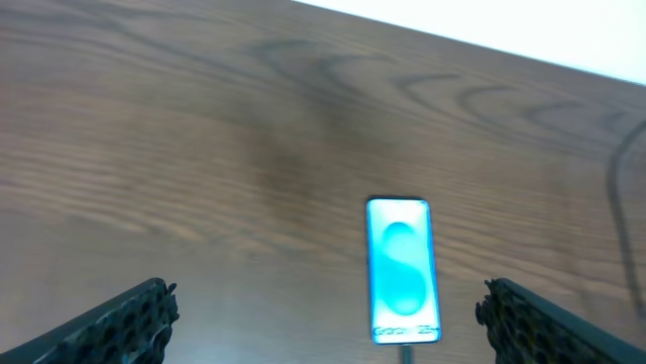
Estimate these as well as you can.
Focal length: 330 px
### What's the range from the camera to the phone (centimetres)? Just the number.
35.5

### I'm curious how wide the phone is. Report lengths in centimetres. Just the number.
7.6

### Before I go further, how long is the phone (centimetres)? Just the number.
15.8

